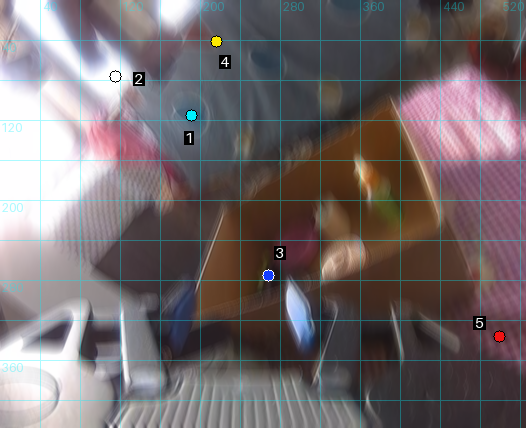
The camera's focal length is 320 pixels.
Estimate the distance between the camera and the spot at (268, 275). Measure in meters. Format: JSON {"result_m": 0.43}
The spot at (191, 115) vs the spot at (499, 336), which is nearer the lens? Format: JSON {"result": "spot at (499, 336)"}
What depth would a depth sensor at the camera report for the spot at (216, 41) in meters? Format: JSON {"result_m": 1.38}
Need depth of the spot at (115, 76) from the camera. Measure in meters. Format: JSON {"result_m": 1.84}
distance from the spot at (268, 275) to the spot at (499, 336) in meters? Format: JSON {"result_m": 0.31}
